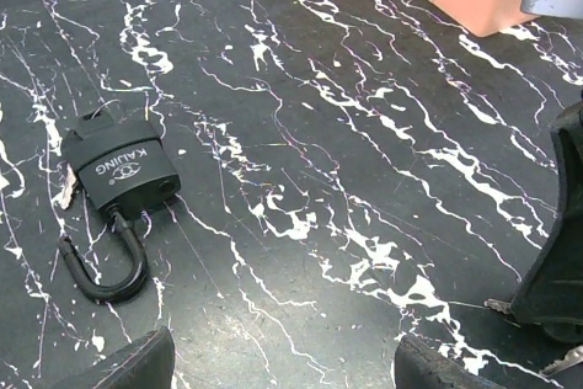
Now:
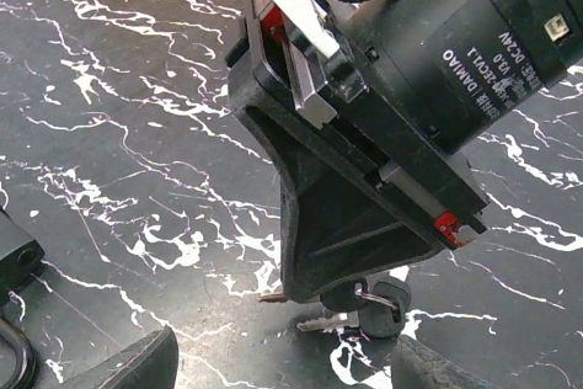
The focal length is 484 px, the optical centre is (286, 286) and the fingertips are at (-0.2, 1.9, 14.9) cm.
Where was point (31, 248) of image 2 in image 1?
[172, 180]
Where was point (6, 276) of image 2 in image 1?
[145, 197]
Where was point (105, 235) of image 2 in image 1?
[233, 189]
